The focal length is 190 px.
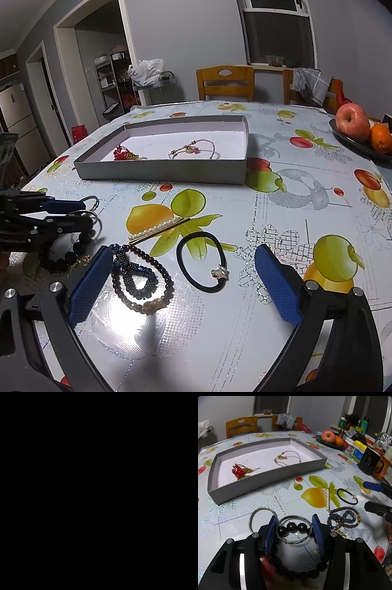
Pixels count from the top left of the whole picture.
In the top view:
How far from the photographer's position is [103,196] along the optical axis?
251mm

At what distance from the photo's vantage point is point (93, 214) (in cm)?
21.7

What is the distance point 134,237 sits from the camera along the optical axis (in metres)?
0.183

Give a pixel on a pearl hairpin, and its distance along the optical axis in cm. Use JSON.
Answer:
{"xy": [160, 228], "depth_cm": 19.2}

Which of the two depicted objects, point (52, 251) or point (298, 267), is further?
point (52, 251)

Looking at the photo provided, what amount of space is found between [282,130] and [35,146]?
3.754 meters

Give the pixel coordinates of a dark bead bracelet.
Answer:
[139, 280]

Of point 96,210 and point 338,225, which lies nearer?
point 338,225

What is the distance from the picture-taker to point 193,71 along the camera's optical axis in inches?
47.59

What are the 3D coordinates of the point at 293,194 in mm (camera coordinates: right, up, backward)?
(122, 3, -211)

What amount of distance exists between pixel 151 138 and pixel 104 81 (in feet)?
8.353

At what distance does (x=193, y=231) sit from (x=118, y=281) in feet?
0.288

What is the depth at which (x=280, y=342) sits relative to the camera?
91 millimetres

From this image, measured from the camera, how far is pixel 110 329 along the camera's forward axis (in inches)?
4.24

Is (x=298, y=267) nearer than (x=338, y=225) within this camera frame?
Yes

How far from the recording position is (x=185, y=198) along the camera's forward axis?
0.228m

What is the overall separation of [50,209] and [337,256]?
0.324m

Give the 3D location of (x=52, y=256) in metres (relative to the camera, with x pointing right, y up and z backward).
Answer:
(-0.174, -0.075, -0.167)

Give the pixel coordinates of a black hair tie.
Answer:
[202, 262]

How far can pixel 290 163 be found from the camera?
0.267 metres
